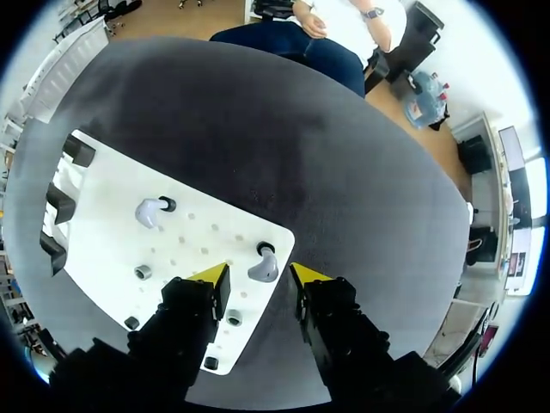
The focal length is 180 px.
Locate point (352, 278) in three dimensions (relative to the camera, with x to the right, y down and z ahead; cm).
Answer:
(8.1, 7.2, 14.3)

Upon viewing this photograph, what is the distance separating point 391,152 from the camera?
0.169m

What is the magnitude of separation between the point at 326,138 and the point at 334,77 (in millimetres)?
502

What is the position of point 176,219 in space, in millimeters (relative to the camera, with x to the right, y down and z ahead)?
(-68, 15, 128)

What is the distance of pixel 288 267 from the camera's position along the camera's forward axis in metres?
0.138

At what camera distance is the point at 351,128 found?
0.542ft

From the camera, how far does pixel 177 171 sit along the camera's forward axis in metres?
0.139

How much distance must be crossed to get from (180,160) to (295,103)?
0.121m

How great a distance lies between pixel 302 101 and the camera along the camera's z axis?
6.42 inches

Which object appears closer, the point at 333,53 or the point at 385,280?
the point at 385,280

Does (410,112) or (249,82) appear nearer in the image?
(249,82)

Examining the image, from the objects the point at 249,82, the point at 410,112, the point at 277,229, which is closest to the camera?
the point at 277,229

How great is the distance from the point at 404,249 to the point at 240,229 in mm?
178

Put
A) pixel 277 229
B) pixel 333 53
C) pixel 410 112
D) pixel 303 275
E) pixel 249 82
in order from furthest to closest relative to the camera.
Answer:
pixel 410 112 → pixel 333 53 → pixel 249 82 → pixel 277 229 → pixel 303 275

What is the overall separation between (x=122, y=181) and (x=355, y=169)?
21.7 cm

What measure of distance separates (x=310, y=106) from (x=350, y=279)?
0.172m

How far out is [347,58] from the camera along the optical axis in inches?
17.98

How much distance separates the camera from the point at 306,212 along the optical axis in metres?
0.146

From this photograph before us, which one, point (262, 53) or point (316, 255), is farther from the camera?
point (262, 53)

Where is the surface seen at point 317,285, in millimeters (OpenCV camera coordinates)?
(27, 44, 85)

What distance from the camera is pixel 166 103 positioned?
0.147 m

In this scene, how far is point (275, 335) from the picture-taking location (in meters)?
0.128

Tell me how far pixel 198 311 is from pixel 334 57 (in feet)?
2.411
